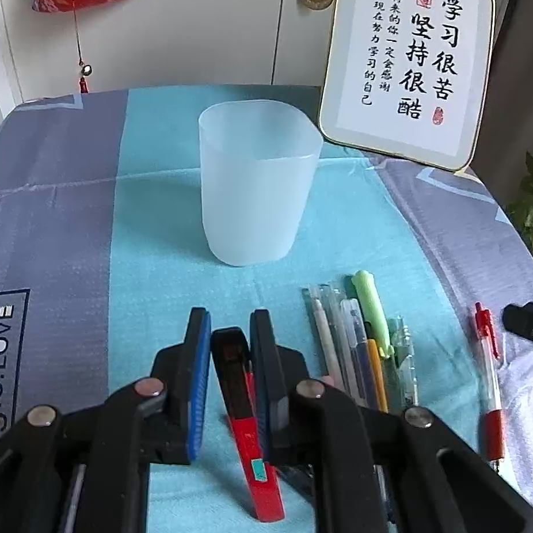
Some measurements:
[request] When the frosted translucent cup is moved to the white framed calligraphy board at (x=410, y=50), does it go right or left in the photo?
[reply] right
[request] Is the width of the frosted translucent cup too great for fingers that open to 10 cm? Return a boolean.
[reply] false
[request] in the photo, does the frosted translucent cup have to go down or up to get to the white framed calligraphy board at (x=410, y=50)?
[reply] up
